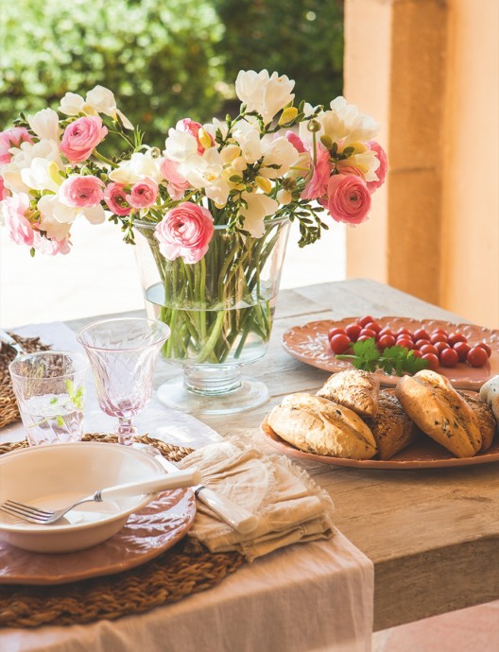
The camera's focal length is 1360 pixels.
front-most of the green parsley sprig, the cream cloth napkin	The cream cloth napkin
distance camera to the silver knife @ [219, 505]	1.5 m
the clear glass footed vase @ [214, 315] camera depth	1.8 m
